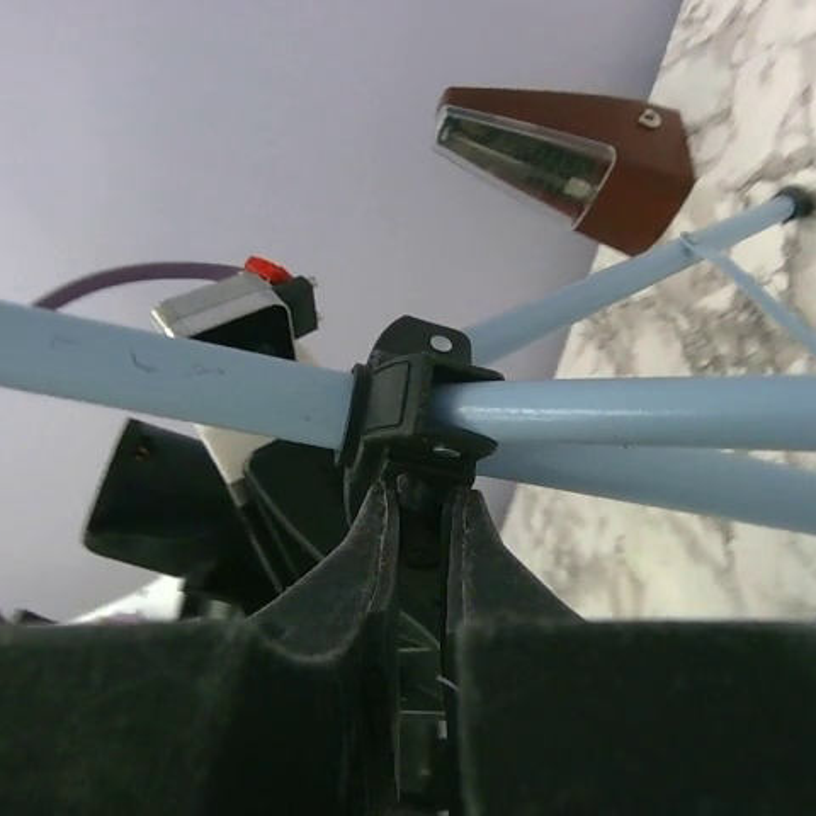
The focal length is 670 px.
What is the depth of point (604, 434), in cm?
12.5
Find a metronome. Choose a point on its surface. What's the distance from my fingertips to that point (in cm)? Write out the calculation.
Where the fingertips would meet: pixel (441, 500), depth ≈ 14.9 cm
Metronome: pixel (604, 160), depth ≈ 51.6 cm
Forward = object depth - fingertip depth = 51.6 - 14.9 = 36.7 cm
Right of the fingertips ≈ 11.2 cm
Down from the fingertips ≈ -21.5 cm
Total distance = √(forward² + right² + down²) = √(36.7² + 11.2² + (-21.5)²) = 44.0 cm
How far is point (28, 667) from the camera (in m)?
0.03
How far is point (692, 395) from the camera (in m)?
0.12
